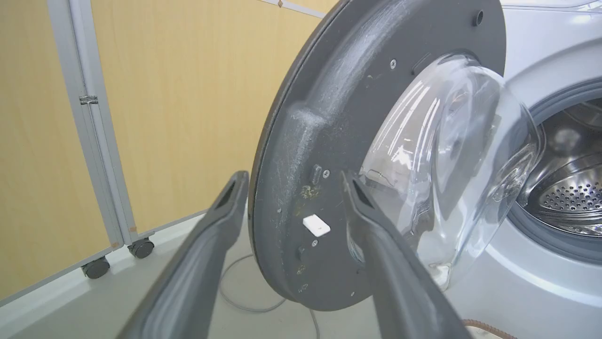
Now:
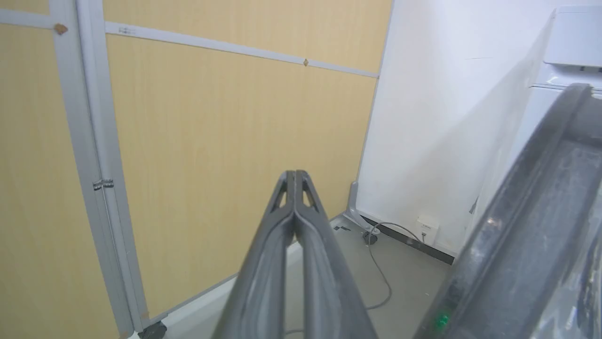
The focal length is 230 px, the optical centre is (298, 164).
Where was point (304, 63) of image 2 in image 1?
[279, 4]
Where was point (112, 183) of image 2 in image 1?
[96, 100]
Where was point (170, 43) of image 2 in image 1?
out of view
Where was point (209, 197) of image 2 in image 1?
[187, 127]
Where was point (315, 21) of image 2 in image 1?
out of view
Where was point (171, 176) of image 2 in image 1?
[150, 101]
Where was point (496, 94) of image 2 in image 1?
hidden
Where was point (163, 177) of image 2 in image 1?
[143, 101]
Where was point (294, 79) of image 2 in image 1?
[268, 20]
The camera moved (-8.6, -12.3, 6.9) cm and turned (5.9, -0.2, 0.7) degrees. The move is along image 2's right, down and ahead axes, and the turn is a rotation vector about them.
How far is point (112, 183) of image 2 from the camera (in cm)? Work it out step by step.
Same point in image 1: (96, 100)
Lens distortion: too large to triangulate
Estimated depth ≈ 43.3 cm
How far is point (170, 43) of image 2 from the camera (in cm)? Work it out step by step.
Same point in image 1: out of view, so can't triangulate
Estimated depth ≈ 43.4 cm
